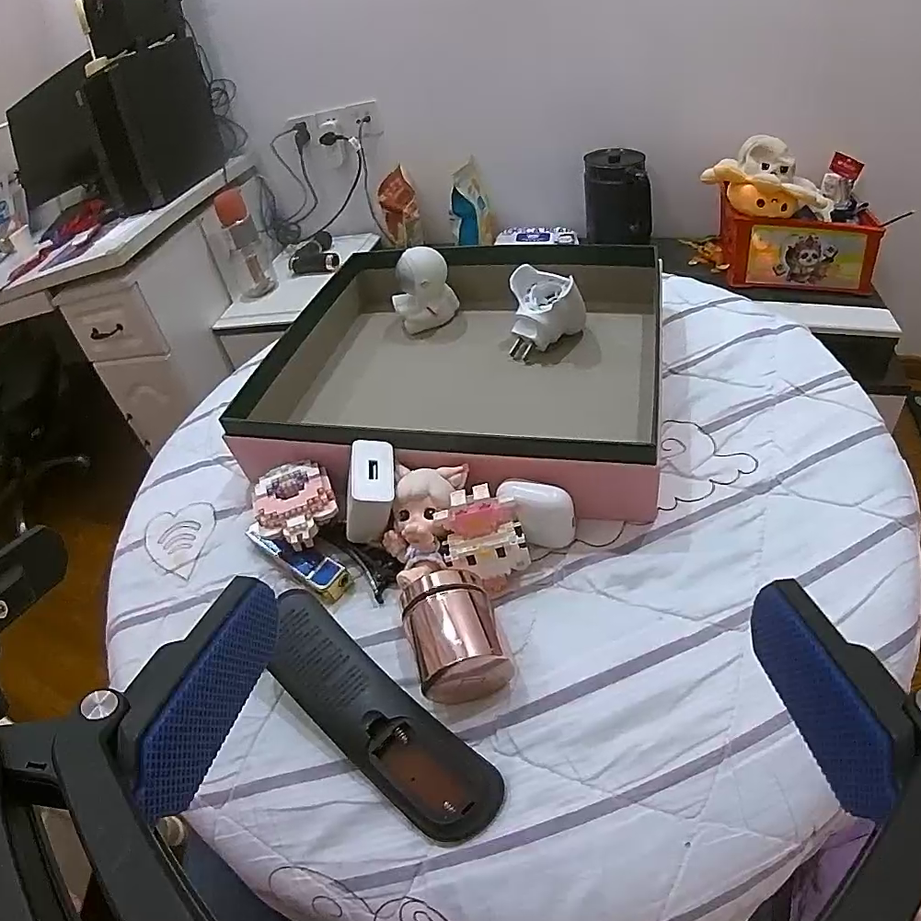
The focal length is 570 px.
Prompt: Using screen coordinates where y increases downward, is the dy needed to move a cursor from the white charger block at (545, 509) to the rose-gold cup at (463, 659) negative or positive?
Response: positive

Prompt: Ranked by vertical place in the image, with rank 1 nearest the top edge, which of the rose-gold cup at (463, 659) or the doll at (421, 492) has the higher-numbered rank?
Response: the rose-gold cup

